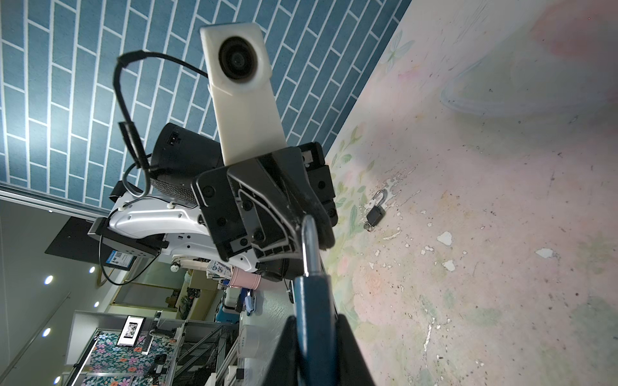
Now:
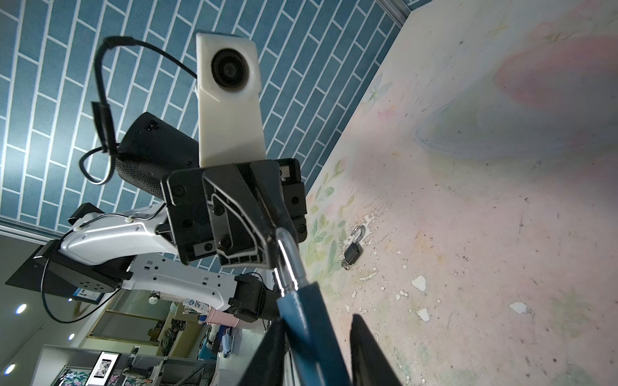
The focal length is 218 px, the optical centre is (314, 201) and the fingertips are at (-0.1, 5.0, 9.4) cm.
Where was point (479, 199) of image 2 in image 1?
[510, 157]
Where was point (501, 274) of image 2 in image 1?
[529, 225]
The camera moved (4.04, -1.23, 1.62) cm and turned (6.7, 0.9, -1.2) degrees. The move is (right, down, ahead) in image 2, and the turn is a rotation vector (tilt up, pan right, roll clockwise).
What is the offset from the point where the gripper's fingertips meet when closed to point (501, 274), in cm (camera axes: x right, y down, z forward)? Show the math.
In image 1: (529, 225)
Lens distortion: small
With the camera's turn undone = (529, 225) rotated by (-6.7, -0.9, 1.2) degrees = (526, 255)
Shift in x = 526 − 501 = 25 px
Pixels from centre = 526 − 314 = 212 px
Depth = (focal length × move right − pixels from centre × move ahead) ÷ shift = (218 × 4.04 − 212 × 1.62) ÷ 25 = (880.72 − 343.44) ÷ 25 = 537.28 ÷ 25 = 21.5 cm
Right of the camera ≈ 18.5 cm
Down from the camera ≈ 6.7 cm
Offset = (right, down, depth) − fingertips = (18.5, 6.7, 21.5) − (-0.1, 5.0, 9.4) = (18.6, 1.7, 12.1) cm
Between the fingers? no
